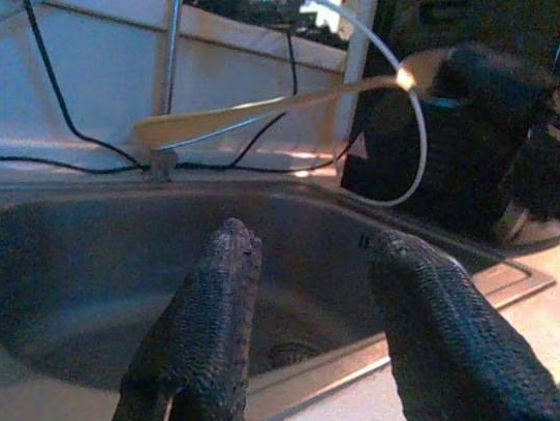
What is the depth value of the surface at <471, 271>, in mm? Roughly 476 mm from the viewpoint.
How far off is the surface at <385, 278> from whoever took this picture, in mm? It's 87 mm away.
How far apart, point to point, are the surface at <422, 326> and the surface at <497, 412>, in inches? It comes to 0.7 in.
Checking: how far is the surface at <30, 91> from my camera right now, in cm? Roughly 47.9 cm from the viewpoint.
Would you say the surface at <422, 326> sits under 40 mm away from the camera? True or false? False.
